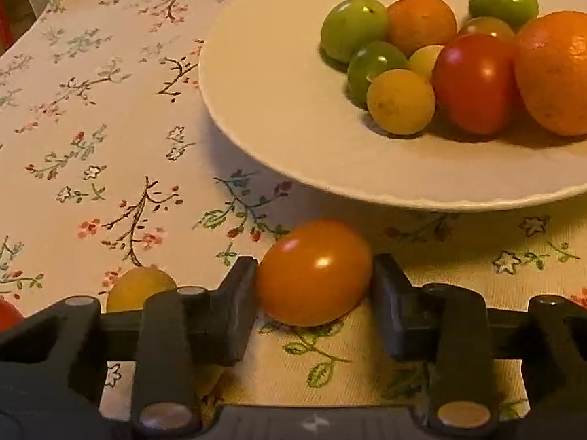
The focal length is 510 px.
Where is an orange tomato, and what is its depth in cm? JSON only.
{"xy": [314, 280], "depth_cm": 13.5}
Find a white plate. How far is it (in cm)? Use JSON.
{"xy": [250, 124], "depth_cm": 17.7}
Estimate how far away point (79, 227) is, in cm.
20.7
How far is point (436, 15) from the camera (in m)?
0.216
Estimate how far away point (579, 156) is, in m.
0.146
